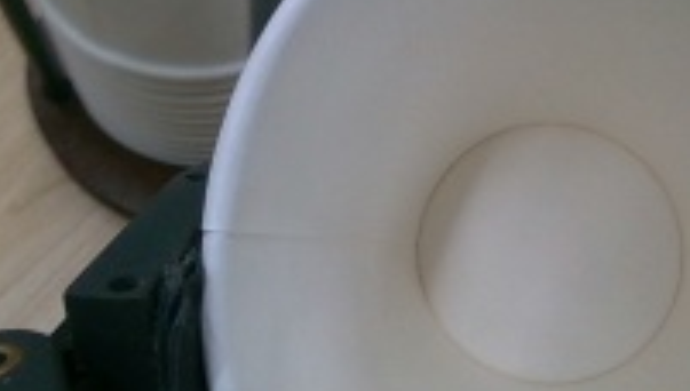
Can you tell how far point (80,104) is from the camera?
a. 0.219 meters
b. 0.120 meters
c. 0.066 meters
a
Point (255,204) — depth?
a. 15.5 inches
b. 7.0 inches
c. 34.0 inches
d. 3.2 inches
d
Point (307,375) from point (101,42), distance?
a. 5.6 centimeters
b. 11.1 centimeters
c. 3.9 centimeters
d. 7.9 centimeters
b
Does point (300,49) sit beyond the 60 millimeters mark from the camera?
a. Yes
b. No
a
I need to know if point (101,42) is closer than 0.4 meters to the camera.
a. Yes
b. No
a
